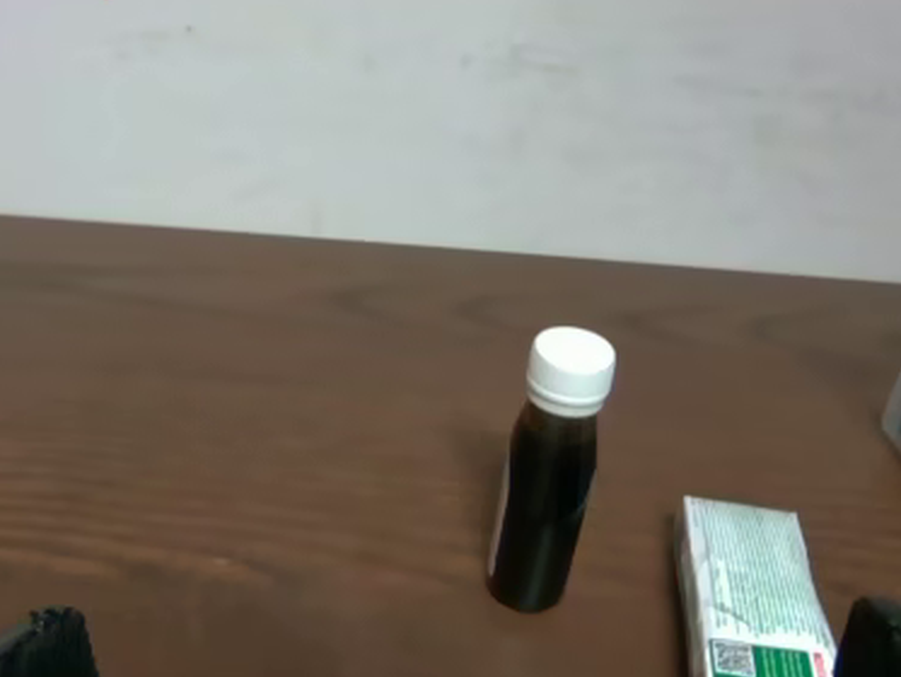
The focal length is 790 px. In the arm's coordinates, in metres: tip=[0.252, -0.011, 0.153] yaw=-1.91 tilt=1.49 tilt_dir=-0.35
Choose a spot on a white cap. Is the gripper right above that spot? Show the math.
White cap: at (573, 351)
Spot straight below the gripper: below the image
Gap right in the image ≈ 0.051 m
Gap up in the image ≈ 0.171 m
Image right, in the arm's axes = (cos(yaw), sin(yaw)) = (cos(-1.91), sin(-1.91)) = (-0.333, -0.943)
Image up, in the arm's axes = (-sin(yaw), cos(yaw)) = (0.943, -0.333)
Move = gap right * image right + gap up * image up = 0.051 * (-0.333, -0.943) + 0.171 * (0.943, -0.333) = (0.144, -0.105) m
Goal = tip + move = (0.252, -0.011) + (0.144, -0.105) = (0.396, -0.116) m
Distance to move = sqrt(0.144^2 + (-0.105)^2) = 0.178 m
Lined up (within 0.02 m)? 0.178 >= 0.02, so no
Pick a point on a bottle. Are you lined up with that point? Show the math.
Bottle: at (551, 460)
Spot straight below the gripper: below the image
Gap right in the image ≈ 0.049 m
Gap up in the image ≈ 0.159 m
Image right, in the arm's axes = (cos(yaw), sin(yaw)) = (cos(-1.91), sin(-1.91)) = (-0.333, -0.943)
Image up, in the arm's axes = (-sin(yaw), cos(yaw)) = (0.943, -0.333)
Move = gap right * image right + gap up * image up = 0.049 * (-0.333, -0.943) + 0.159 * (0.943, -0.333) = (0.134, -0.099) m
Goal = tip + move = (0.252, -0.011) + (0.134, -0.099) = (0.386, -0.110) m
Distance to move = sqrt(0.134^2 + (-0.099)^2) = 0.167 m
Lined up (within 0.02 m)? 0.167 >= 0.02, so no
